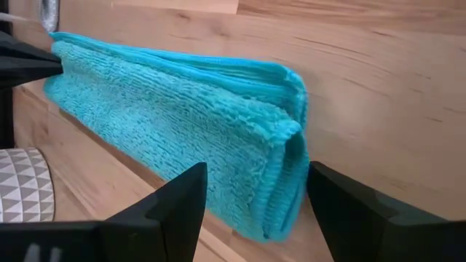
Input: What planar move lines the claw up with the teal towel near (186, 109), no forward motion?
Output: 0.040 m left, 0.019 m up.
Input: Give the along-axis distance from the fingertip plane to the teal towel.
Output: 0.039 m.
